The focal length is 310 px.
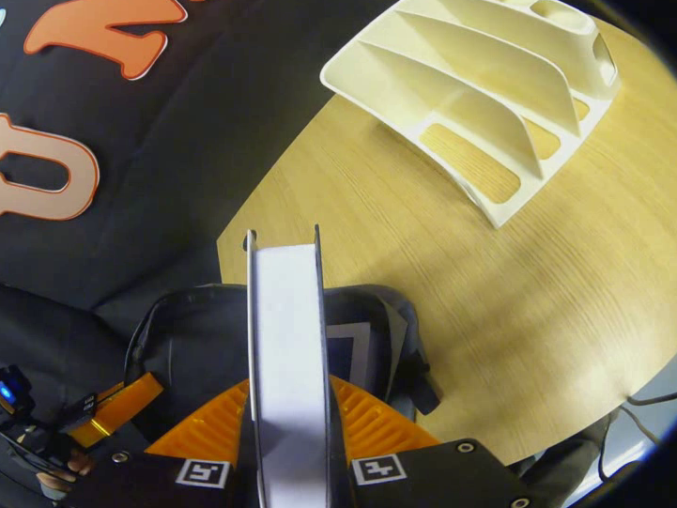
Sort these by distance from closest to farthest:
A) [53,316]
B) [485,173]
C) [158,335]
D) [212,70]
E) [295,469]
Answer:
[295,469] → [158,335] → [485,173] → [212,70] → [53,316]

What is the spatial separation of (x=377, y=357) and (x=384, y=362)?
0.012 metres

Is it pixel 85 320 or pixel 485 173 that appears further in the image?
pixel 85 320

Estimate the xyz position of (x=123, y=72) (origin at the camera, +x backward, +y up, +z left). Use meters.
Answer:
(-0.337, 0.377, 0.355)

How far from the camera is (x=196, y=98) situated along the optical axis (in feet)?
1.519

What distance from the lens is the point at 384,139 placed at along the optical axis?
47.3 cm

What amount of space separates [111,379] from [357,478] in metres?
0.989

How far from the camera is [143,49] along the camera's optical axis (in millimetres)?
321

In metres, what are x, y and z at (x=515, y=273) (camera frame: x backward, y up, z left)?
(-0.286, -0.022, -0.193)

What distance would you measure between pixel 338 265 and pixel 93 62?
1.981 feet

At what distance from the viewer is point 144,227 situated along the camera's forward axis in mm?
654

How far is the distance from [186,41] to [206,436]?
60.8cm

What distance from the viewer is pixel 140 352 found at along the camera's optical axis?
9.11 inches

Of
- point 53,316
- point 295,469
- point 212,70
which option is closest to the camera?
point 295,469

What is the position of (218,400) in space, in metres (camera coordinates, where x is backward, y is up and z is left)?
(-0.111, -0.074, 0.050)

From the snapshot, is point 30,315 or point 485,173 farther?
point 30,315

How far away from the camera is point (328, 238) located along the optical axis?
0.507m

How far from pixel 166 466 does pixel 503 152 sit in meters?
0.420

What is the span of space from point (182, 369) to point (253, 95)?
566 mm

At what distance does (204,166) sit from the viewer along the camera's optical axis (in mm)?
602

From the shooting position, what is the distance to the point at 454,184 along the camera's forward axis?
0.365 m

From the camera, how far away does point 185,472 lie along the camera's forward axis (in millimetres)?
53

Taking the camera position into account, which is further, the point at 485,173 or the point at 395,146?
the point at 395,146
